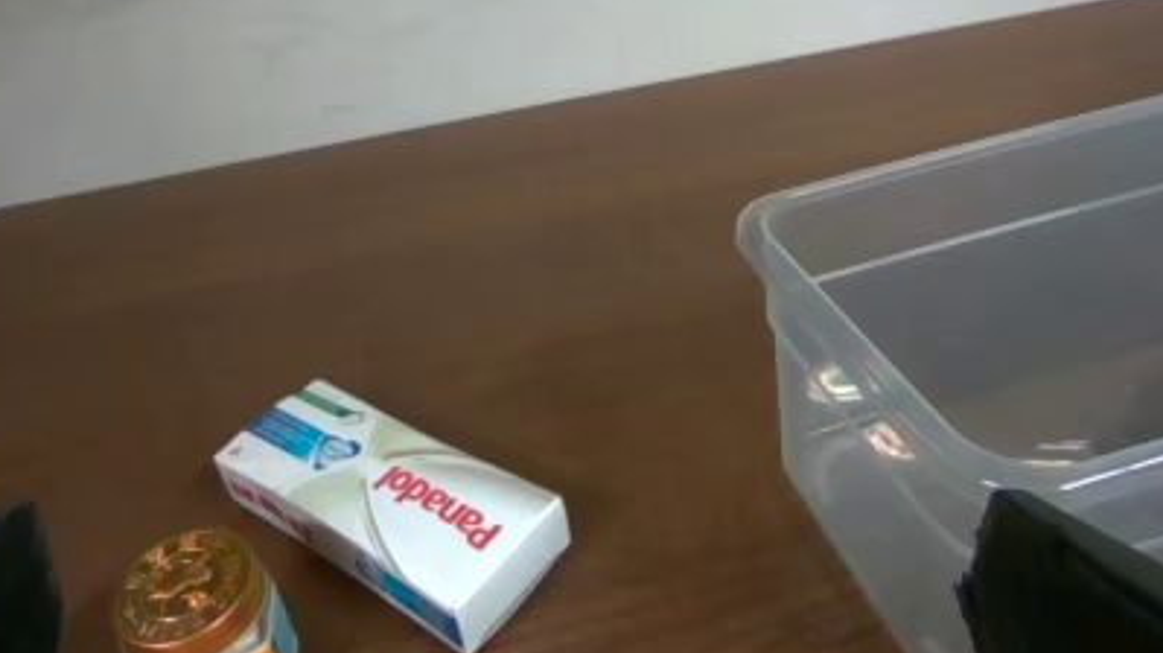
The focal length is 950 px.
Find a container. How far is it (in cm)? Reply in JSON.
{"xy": [205, 622], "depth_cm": 24.0}
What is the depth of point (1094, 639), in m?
0.076
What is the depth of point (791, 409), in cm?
30.5
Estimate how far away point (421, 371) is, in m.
0.404
